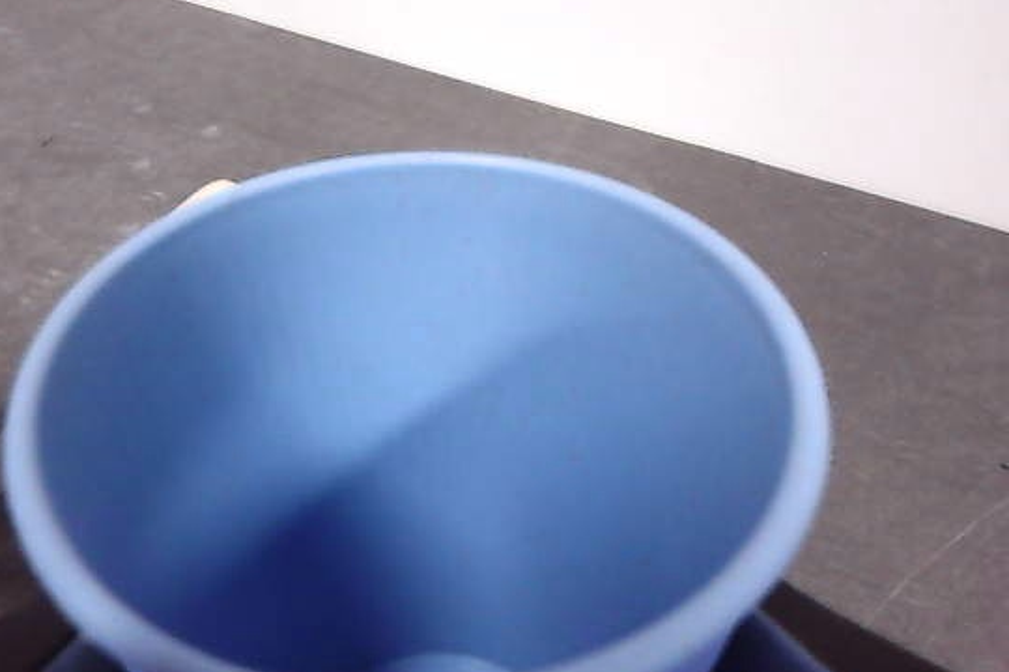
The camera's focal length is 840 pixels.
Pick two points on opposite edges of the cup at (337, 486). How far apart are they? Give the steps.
Real size ≈ 6.9 cm
Edge pixels: (8, 486), (823, 486)
Apparent size = 823 - 8 = 815 px
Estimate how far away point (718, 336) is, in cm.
9.3
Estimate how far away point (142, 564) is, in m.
0.104
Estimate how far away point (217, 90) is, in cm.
72.3
